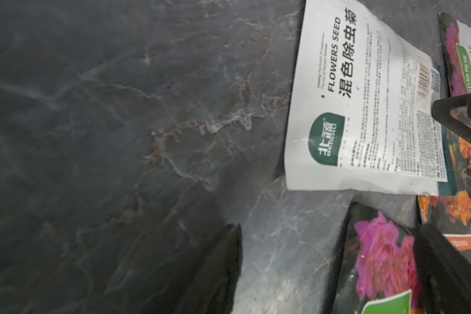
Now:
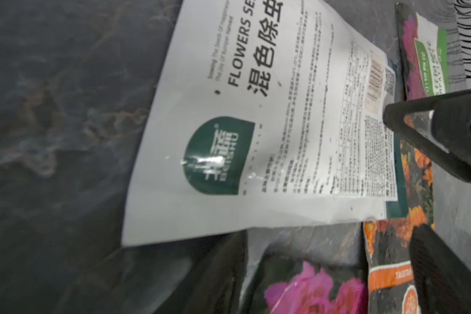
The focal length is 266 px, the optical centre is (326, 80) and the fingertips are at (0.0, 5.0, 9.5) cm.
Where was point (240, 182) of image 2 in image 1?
[338, 157]
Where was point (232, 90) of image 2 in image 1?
[331, 95]
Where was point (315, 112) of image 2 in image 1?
[381, 108]
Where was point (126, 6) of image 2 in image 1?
[275, 32]
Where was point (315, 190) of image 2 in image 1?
[384, 167]
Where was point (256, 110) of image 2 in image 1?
[345, 107]
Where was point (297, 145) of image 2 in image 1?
[371, 133]
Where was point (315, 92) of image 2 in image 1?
[380, 93]
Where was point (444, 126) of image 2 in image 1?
out of view
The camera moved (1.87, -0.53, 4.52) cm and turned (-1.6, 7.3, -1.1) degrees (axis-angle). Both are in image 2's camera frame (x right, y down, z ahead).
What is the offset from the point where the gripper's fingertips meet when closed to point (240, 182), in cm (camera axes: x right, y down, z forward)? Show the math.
In image 1: (338, 157)
Lens distortion: small
Corrected for the turn = (338, 157) rotated by (1.6, -7.3, 1.1) degrees = (303, 149)
Disparity in x = 303 - 240 = 63 px
Pixels from centre = 303 - 326 = -23 px
Depth = (focal length · move right - pixels from centre · move ahead) / disparity = (266 · 1.87 - (-23) · 4.52) / 63 = (497.42 - (-103.96)) / 63 = 601.38 / 63 = 9.5 cm
Right of the camera ≈ -3.1 cm
Down from the camera ≈ 3.4 cm
From the fingertips = (right, down, depth) - fingertips = (-3.1, 3.4, 9.5) - (0.0, 5.0, 9.5) = (-3.1, -1.6, 0.0) cm
Between the fingers? maybe
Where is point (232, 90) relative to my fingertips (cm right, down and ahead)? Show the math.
In image 1: (331, 95)
Lens distortion: small
Corrected for the turn = (331, 95) rotated by (1.6, -7.3, 1.1) degrees = (297, 87)
Disparity in x = 297 - 232 = 65 px
Pixels from centre = 297 - 326 = -29 px
Depth = (focal length · move right - pixels from centre · move ahead) / disparity = (266 · 1.87 - (-29) · 4.52) / 65 = (497.42 - (-131.08)) / 65 = 628.5 / 65 = 9.7 cm
Right of the camera = (x - centre x) · depth / focal length = (232 - 326) · 9.7 / 266 = -3.4 cm
Down from the camera = (y - centre y) · depth / focal length = (90 - 80) · 9.7 / 266 = 0.4 cm
From the fingertips = (right, down, depth) - fingertips = (-3.4, 0.4, 9.7) - (0.0, 5.0, 9.5) = (-3.4, -4.6, 0.2) cm
Between the fingers? no
